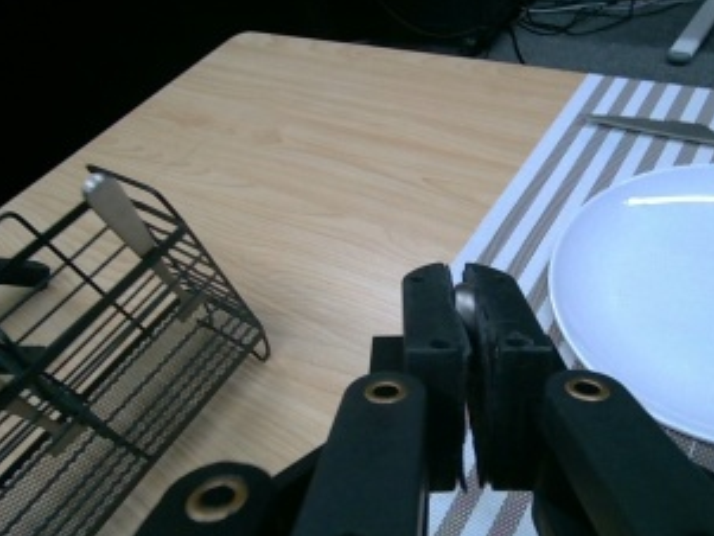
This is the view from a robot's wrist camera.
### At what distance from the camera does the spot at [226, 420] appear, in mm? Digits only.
334

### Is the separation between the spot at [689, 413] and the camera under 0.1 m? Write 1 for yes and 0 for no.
0

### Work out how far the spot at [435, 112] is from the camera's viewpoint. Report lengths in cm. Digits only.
48.9

